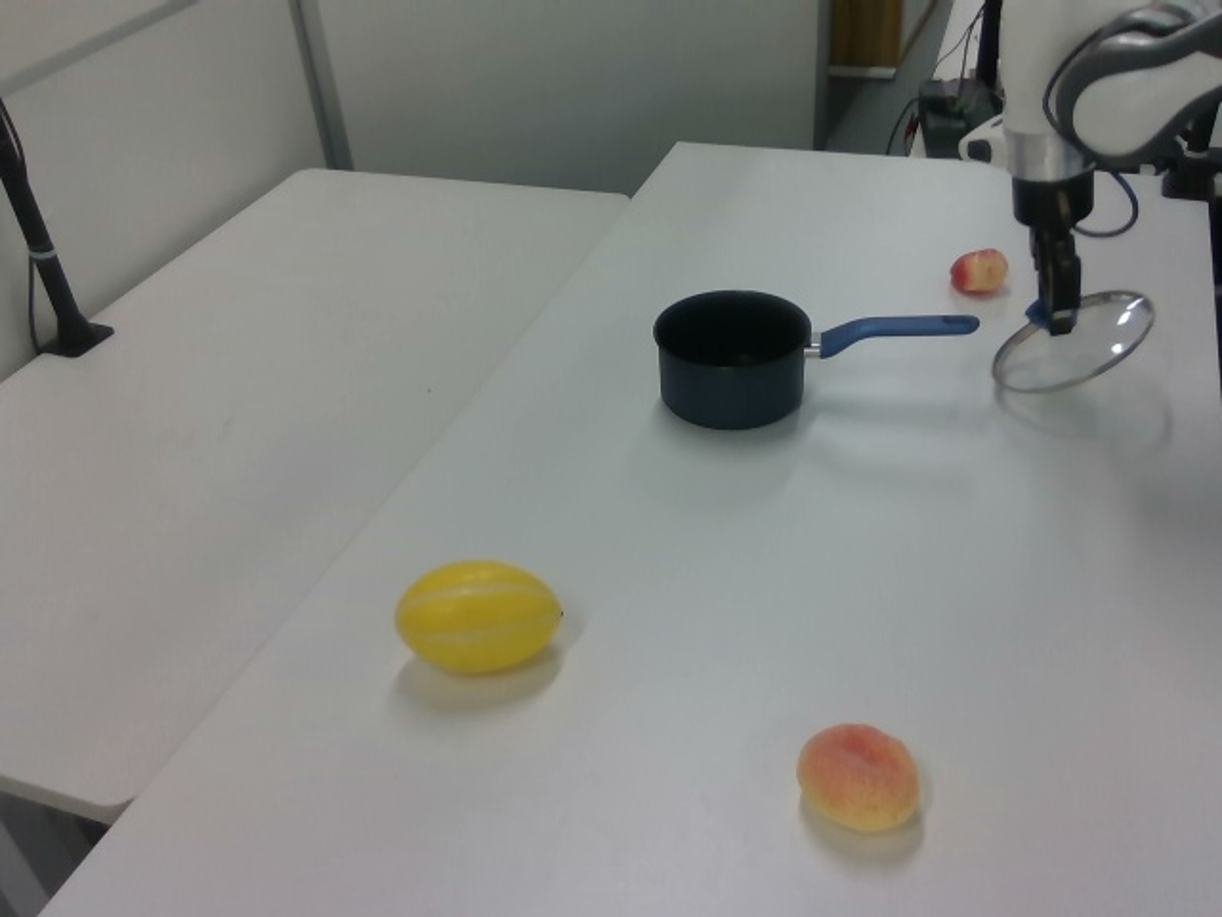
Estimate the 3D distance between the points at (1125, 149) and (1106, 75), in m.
0.063
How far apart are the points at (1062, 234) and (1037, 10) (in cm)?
22.3
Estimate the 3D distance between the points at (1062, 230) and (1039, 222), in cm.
2.3
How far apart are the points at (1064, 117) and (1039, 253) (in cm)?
21.7
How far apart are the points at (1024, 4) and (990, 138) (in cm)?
14.3
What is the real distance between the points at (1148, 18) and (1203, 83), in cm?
10.7
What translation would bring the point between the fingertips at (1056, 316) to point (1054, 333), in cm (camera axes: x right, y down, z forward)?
-1.2, 2.1, -2.7
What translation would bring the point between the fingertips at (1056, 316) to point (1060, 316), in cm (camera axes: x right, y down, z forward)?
-1.5, 0.6, -4.8
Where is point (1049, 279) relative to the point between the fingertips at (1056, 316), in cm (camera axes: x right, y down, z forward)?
-3.1, -2.9, -6.2
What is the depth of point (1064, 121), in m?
0.974
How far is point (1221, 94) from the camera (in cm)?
90.2
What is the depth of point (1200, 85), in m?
0.903
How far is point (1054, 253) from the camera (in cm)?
114.3
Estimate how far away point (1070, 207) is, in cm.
111.8
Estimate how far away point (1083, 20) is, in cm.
100.8
